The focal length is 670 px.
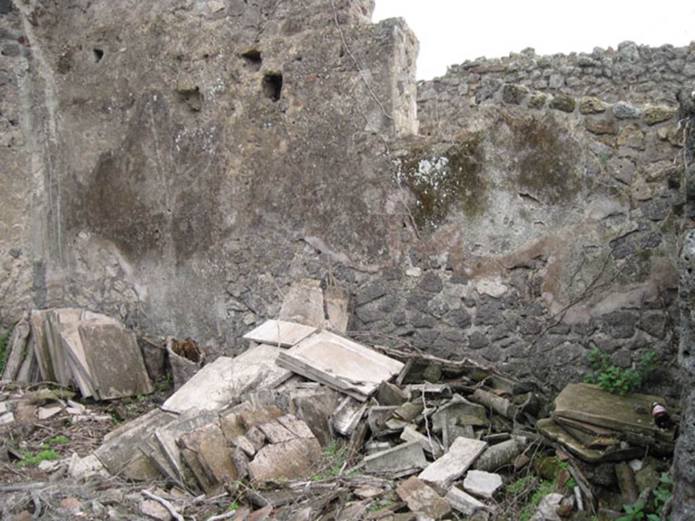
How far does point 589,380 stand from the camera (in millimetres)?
4016

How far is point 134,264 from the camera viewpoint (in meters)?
5.81

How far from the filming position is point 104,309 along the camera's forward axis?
5992 millimetres

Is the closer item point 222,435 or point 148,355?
point 222,435

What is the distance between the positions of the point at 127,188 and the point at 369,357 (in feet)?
9.29

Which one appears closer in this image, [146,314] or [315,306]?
[315,306]

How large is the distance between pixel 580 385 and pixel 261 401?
1892 millimetres

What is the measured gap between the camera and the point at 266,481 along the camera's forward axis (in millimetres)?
3357

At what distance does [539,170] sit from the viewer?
415cm

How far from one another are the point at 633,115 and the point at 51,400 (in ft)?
14.6

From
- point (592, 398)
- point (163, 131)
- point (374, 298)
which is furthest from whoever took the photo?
point (163, 131)

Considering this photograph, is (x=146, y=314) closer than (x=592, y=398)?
No

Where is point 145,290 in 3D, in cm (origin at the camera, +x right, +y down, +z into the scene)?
(-175, 26, 577)

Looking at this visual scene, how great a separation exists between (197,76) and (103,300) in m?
2.18

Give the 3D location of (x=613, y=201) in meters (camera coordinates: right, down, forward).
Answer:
(1.58, -0.35, 3.95)

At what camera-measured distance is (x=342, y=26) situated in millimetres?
4824

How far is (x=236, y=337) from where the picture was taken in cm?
533

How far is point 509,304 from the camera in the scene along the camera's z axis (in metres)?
4.28

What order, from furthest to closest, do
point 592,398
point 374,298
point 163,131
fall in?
point 163,131 > point 374,298 > point 592,398

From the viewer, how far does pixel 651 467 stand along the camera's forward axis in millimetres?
3037

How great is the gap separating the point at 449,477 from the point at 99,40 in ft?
15.9

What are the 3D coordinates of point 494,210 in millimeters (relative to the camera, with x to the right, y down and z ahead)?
(948, -322, 4297)

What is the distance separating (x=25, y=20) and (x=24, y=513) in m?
4.74
